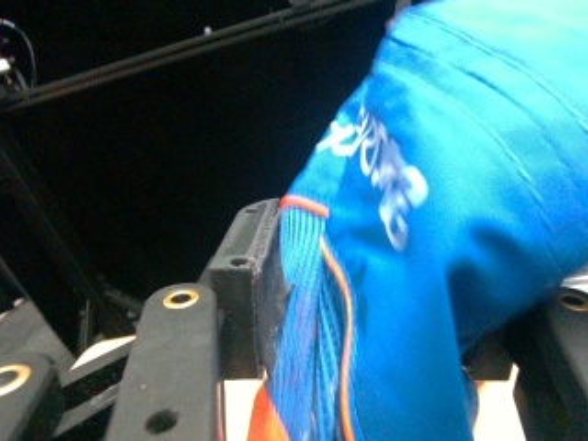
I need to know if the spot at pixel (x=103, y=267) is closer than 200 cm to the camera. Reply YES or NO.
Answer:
YES
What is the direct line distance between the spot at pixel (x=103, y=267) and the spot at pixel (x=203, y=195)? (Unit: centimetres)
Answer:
45.7
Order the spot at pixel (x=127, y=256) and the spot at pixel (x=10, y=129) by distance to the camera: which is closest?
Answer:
spot at pixel (x=10, y=129)
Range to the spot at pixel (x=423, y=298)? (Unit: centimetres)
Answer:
6.4
